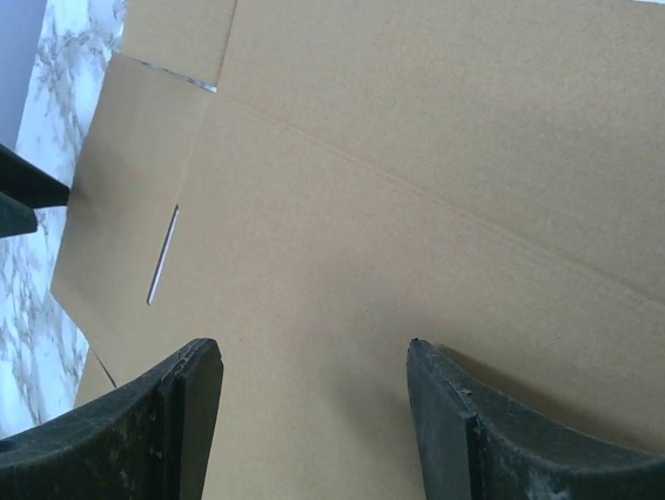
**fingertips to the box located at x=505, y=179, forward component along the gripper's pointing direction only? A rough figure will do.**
Approx. 3cm

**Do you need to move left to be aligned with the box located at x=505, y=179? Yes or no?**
No

